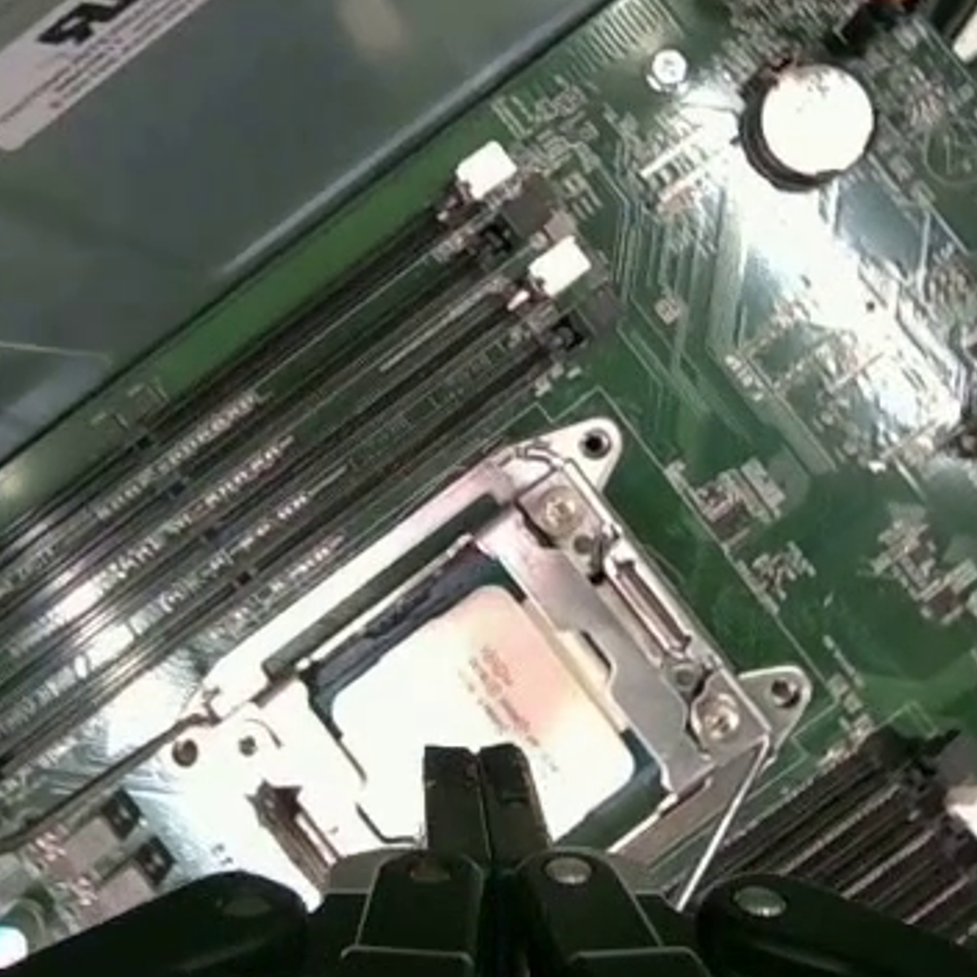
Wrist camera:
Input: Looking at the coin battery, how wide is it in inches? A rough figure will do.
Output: 1
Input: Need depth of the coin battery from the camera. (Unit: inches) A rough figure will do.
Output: 8
